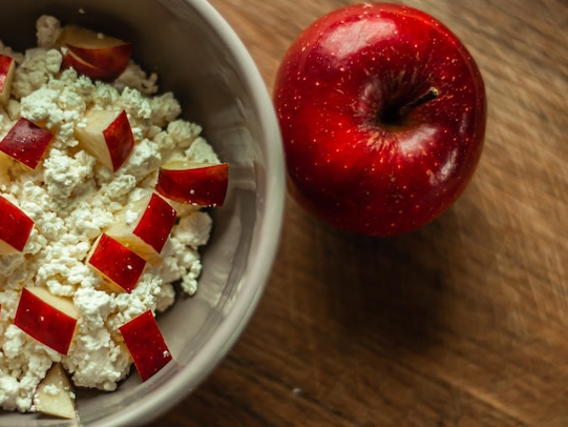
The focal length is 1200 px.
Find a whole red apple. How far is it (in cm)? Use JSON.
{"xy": [379, 119], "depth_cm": 38.7}
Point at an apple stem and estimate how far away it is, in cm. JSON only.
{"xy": [419, 101], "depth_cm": 38.1}
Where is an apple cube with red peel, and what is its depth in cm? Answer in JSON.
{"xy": [193, 183], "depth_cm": 38.4}
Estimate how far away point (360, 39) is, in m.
0.383
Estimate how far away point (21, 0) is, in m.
0.389
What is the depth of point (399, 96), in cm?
38.7
